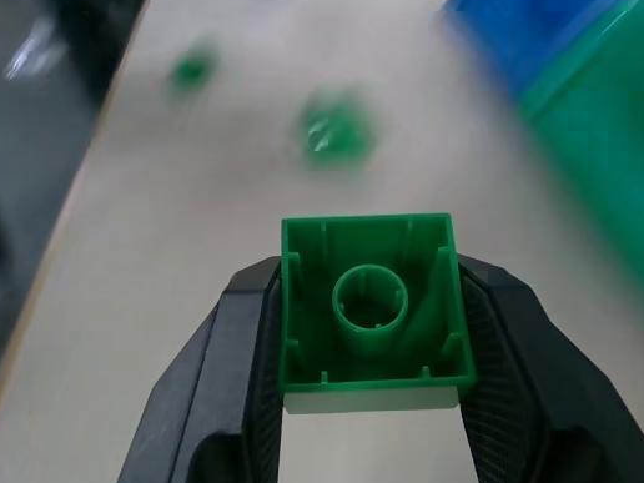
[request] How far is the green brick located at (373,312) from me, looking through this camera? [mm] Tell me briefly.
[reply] It's 97 millimetres away.
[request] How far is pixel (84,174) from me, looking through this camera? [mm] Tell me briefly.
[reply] It's 253 millimetres away.
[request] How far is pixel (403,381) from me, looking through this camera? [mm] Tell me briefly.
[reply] It's 76 millimetres away.
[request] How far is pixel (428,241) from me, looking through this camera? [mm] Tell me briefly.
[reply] It's 91 millimetres away.
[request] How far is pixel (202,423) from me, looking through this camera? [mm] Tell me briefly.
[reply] It's 60 millimetres away.
